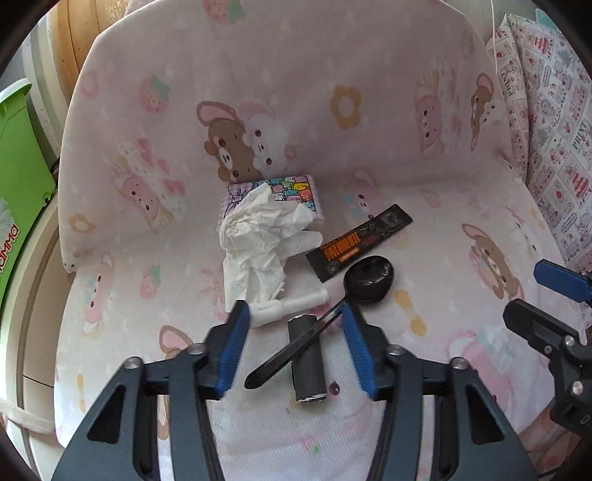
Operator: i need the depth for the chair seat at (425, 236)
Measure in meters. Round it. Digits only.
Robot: 0.17
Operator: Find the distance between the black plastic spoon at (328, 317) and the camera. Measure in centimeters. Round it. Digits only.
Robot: 12
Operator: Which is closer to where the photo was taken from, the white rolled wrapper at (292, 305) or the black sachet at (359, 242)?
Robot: white rolled wrapper
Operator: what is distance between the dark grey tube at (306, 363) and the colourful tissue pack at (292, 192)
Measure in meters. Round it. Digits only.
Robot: 0.11
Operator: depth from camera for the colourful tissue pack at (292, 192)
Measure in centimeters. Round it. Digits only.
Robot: 16
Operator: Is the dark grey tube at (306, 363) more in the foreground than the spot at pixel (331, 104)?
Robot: Yes
